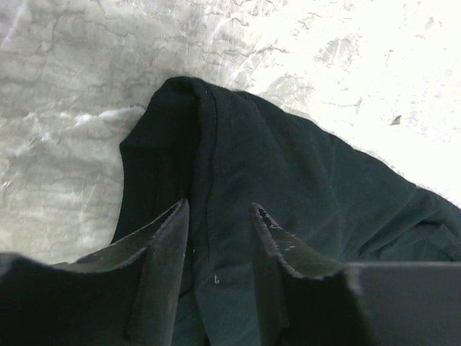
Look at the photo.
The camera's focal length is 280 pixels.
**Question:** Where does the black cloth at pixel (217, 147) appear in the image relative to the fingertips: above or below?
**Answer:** above

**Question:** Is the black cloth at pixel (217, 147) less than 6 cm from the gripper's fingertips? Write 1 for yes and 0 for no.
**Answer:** 1

